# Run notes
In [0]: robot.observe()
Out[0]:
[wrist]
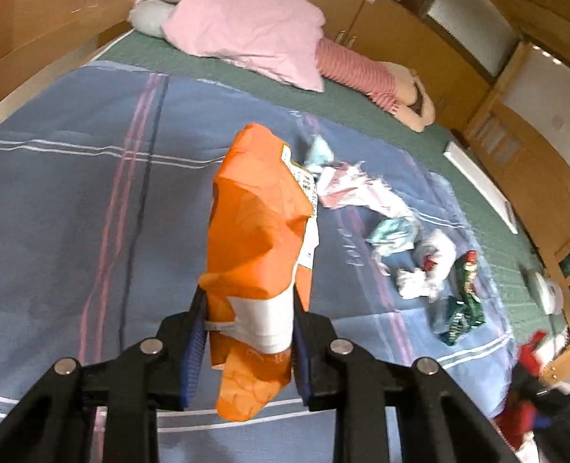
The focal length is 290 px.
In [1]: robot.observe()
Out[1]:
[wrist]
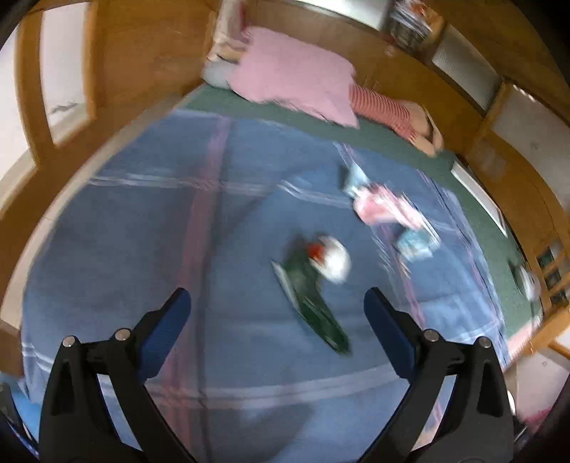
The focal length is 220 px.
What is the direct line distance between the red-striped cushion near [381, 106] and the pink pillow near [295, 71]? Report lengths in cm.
47.0 centimeters
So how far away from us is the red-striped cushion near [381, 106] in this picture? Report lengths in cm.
82.3 centimeters
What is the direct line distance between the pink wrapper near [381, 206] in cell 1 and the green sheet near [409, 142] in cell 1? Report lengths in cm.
77.5 centimeters
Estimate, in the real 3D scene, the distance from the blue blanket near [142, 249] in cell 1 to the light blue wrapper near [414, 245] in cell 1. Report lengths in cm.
43.4 centimeters
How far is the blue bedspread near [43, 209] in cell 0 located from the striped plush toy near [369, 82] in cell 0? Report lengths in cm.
109.1 centimeters
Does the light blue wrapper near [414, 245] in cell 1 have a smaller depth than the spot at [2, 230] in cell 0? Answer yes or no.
No
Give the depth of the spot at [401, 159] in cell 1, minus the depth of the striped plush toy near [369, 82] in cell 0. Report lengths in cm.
-30.0 centimeters
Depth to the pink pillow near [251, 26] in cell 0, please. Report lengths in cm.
63.7 centimeters
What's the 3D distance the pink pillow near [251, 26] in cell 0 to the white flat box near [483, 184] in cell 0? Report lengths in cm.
119.7 centimeters
